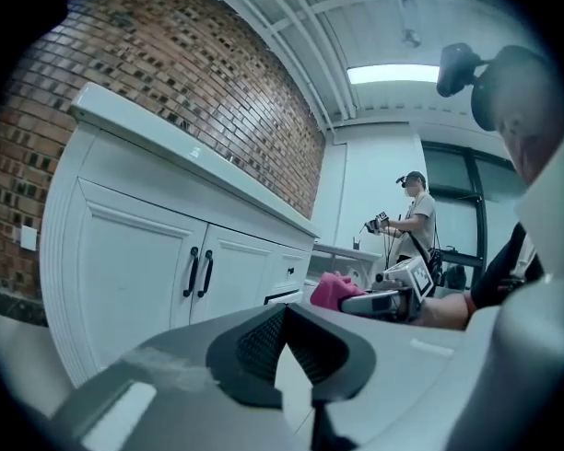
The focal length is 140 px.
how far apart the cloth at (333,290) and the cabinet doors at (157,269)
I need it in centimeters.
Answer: 33.5 centimeters.
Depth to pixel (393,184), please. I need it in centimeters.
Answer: 145.0 centimeters.
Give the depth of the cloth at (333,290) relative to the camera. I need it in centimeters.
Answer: 17.0 centimeters.
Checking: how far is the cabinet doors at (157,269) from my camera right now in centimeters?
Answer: 22.4 centimeters.
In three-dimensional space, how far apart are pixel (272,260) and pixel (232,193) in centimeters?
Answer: 29.3 centimeters.
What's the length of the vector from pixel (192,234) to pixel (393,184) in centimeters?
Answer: 205.4 centimeters.
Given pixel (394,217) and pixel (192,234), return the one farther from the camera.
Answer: Pixel (394,217).
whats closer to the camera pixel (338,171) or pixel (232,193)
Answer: Pixel (232,193).
